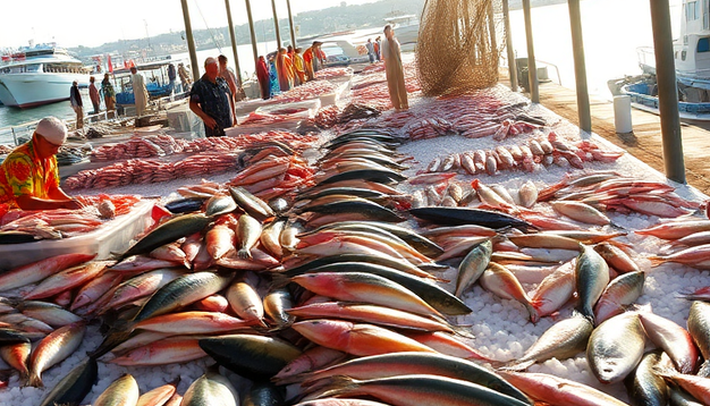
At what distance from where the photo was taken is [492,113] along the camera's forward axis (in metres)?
8.88

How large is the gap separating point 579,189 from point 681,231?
1205 mm

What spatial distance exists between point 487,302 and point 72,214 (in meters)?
2.44

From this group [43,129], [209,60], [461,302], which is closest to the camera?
[461,302]

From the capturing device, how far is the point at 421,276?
304cm

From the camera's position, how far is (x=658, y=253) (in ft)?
11.2

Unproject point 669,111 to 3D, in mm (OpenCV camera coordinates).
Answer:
(2368, -712, 5243)

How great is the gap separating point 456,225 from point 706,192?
3.39 metres

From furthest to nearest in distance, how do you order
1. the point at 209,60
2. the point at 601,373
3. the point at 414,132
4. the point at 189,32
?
the point at 189,32 → the point at 209,60 → the point at 414,132 → the point at 601,373

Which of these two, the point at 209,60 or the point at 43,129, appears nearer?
the point at 43,129

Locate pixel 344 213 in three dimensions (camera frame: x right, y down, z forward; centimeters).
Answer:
(-8, 6, 390)

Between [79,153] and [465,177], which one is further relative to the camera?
[79,153]

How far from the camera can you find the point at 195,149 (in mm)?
7581

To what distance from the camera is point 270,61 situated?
1992 centimetres

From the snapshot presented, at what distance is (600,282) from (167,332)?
1791 millimetres

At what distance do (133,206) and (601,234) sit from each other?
9.29 ft

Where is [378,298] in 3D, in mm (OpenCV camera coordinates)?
(81, 370, 2597)

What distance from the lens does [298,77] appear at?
21209mm

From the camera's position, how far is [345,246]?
10.2 ft

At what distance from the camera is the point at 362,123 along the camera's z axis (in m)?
9.24

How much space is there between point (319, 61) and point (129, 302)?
87.9 ft

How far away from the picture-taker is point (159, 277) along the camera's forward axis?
291 centimetres

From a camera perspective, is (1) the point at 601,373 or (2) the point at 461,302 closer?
(1) the point at 601,373
